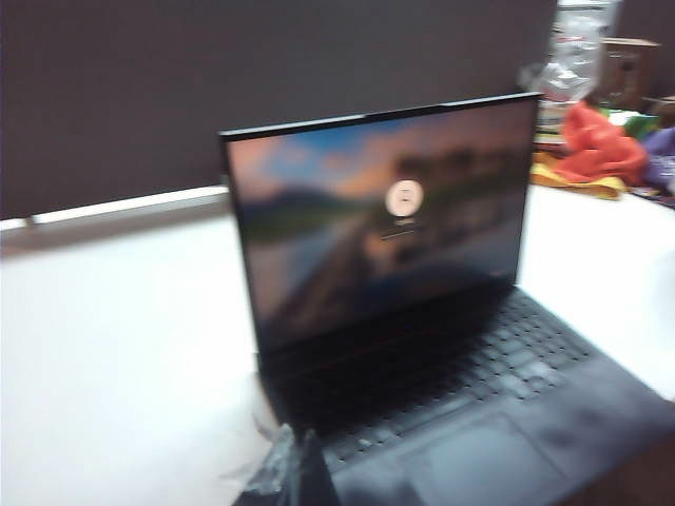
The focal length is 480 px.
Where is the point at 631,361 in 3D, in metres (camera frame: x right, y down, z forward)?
(0.323, 0.121, 0.547)

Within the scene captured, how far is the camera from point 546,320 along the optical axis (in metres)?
0.583

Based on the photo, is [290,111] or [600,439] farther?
[290,111]

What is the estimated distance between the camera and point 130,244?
0.747 metres

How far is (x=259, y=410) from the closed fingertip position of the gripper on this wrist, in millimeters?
409

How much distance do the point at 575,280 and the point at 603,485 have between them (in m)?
0.339

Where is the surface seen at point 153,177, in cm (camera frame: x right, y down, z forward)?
(-32.9, -13.1, 81.9)

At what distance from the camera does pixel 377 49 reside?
0.867 metres

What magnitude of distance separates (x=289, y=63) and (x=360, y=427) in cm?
61.9

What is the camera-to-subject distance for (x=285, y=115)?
860 mm

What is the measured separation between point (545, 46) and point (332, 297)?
0.845 metres

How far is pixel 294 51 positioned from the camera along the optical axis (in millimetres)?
807

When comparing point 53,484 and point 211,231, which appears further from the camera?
point 211,231

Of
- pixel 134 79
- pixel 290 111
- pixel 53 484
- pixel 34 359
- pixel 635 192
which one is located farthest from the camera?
pixel 635 192

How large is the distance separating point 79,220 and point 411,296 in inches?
23.16

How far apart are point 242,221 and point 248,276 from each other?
0.186 ft

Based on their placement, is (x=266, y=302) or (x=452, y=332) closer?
(x=266, y=302)

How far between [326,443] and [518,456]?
16.9 cm

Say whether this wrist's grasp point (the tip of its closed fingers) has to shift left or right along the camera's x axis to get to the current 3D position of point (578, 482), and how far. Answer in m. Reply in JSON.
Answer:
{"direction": "right", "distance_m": 0.204}

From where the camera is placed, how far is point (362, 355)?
52.1cm

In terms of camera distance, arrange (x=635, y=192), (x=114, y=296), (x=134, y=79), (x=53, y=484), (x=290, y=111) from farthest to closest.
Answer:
(x=635, y=192), (x=290, y=111), (x=134, y=79), (x=114, y=296), (x=53, y=484)

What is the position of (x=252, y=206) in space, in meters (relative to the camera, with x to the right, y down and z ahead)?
(-0.084, -0.043, 0.425)

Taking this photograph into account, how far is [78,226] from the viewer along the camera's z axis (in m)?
0.789

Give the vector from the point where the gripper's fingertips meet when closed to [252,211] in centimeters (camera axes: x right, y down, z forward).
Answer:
(-7.5, -7.6, 33.2)

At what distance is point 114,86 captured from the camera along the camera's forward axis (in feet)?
2.369

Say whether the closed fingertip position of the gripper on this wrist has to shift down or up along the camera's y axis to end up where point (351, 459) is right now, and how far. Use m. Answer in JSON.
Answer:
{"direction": "down", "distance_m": 0.139}

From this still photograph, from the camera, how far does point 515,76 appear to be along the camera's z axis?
41.15 inches
